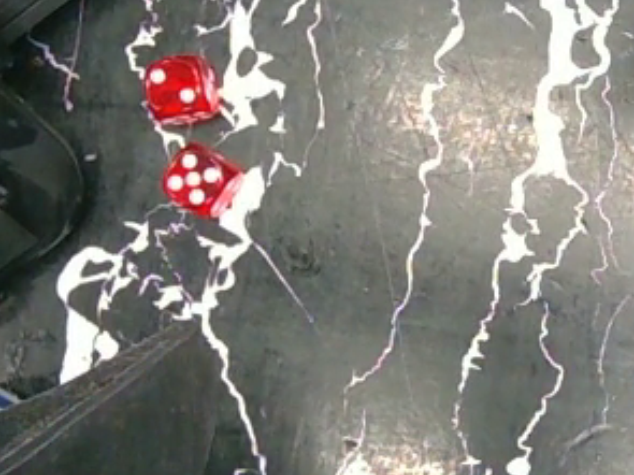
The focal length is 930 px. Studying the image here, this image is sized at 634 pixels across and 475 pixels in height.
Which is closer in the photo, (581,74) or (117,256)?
(581,74)

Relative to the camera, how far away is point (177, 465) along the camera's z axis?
0.137 metres

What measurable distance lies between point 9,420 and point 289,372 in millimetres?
194

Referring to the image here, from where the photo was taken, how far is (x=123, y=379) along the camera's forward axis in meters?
0.121

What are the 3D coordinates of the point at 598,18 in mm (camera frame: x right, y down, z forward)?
(88, -69, 281)

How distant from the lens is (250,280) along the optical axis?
30.2cm

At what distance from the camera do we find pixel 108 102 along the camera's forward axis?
31.1 centimetres

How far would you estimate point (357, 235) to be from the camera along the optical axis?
0.969 ft

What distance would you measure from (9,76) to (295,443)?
0.148 m

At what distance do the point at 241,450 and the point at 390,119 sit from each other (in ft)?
0.373

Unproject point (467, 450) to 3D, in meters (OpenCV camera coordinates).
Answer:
(0.047, 0.066, 0.289)

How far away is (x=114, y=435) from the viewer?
0.379 ft

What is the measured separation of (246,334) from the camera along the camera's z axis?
0.302 meters

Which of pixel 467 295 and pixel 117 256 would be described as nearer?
pixel 467 295

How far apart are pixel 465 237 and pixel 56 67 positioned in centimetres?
14.0

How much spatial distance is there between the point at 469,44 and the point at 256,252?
9.4 centimetres

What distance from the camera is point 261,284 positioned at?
0.988ft

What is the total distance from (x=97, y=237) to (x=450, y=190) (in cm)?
11.2

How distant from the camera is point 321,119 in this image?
0.976 feet

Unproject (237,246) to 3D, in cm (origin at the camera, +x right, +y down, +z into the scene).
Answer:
(-2.3, 0.3, 30.3)
